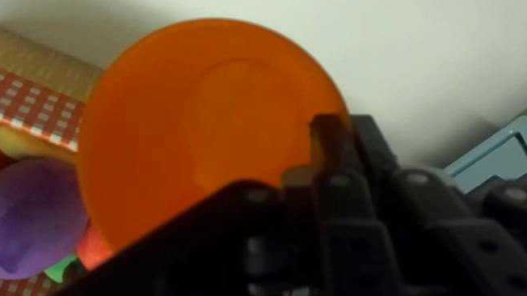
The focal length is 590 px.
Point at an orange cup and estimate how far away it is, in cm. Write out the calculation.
Pixel: (206, 102)
Opposite edges: (77, 165), (320, 66)
Apparent span = √((320 - 77)² + (165 - 66)²) = 262 px
Real span ≈ 7.9 cm
Distance = focal length · real span / apparent span = 590 · 7.9 / 262 = 17.8 cm
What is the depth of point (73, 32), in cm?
38.8
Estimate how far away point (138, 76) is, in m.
0.182
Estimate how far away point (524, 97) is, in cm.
40.3
